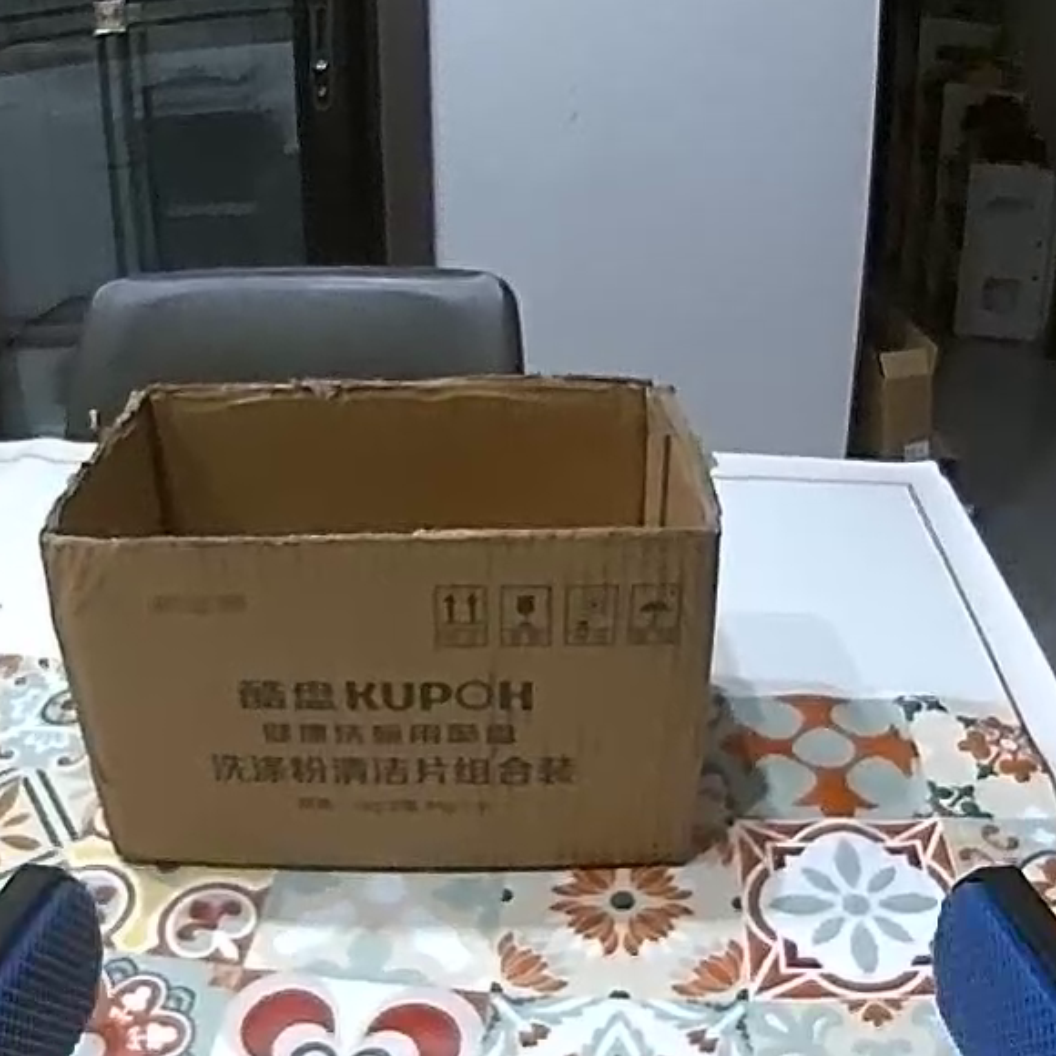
Which direction of camera yaw, right or left, would take the patterned cloth @ (707, 1044) farther from the middle of the image?
left
If the patterned cloth @ (707, 1044) were shoved to the left across the picture, would it head toward the edge or the middle?
the middle
